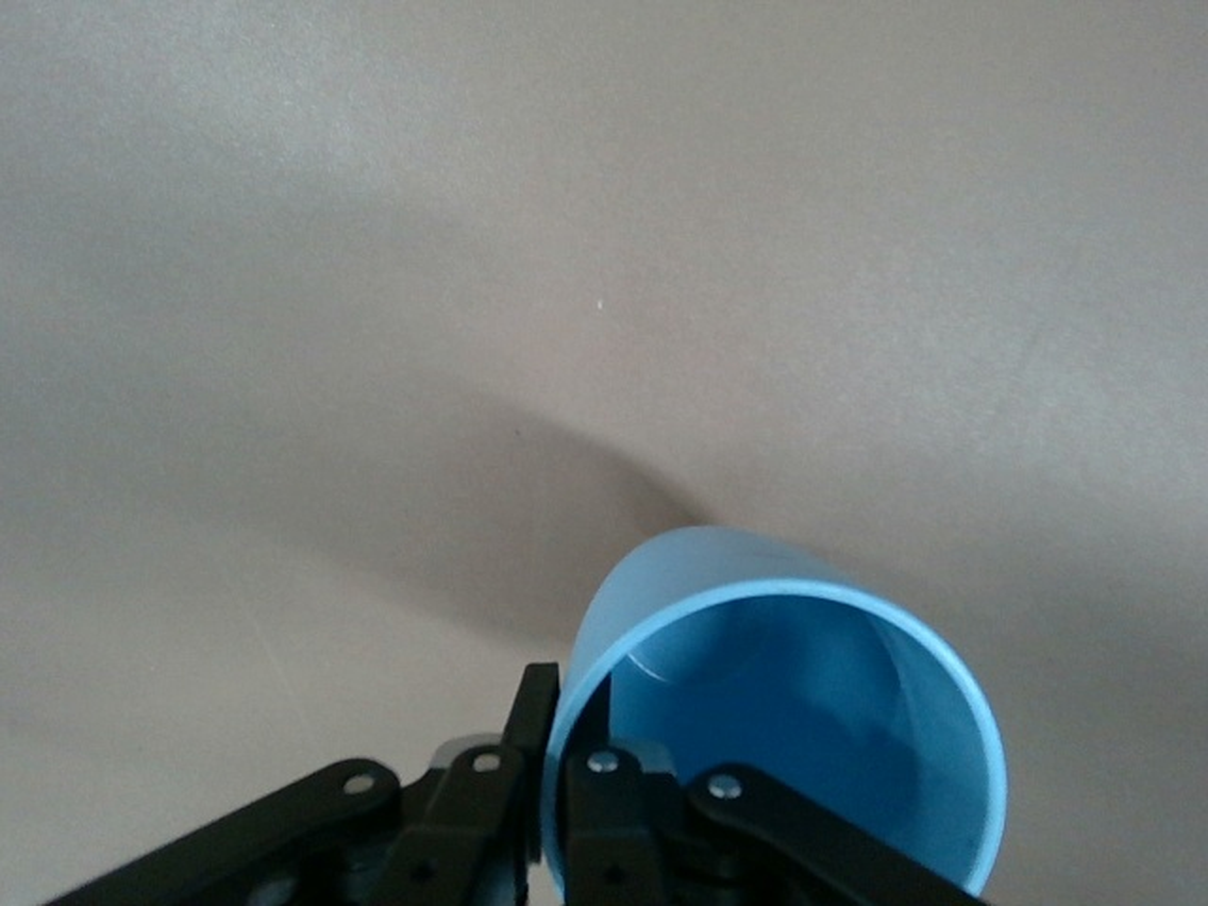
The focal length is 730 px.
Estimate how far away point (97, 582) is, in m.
0.24
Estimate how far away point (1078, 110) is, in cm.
20.3
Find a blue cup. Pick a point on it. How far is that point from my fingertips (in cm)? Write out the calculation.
Where the fingertips would meet: pixel (564, 737), depth ≈ 16.4 cm
Blue cup: pixel (740, 652), depth ≈ 22.2 cm
Ahead = object depth - fingertip depth = 22.2 - 16.4 = 5.8 cm
Right of the fingertips ≈ 5.0 cm
Down from the fingertips ≈ -0.4 cm
Straight-line distance = √(ahead² + right² + down²) = √(5.8² + 5.0² + (-0.4)²) = 7.7 cm
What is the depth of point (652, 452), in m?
0.23
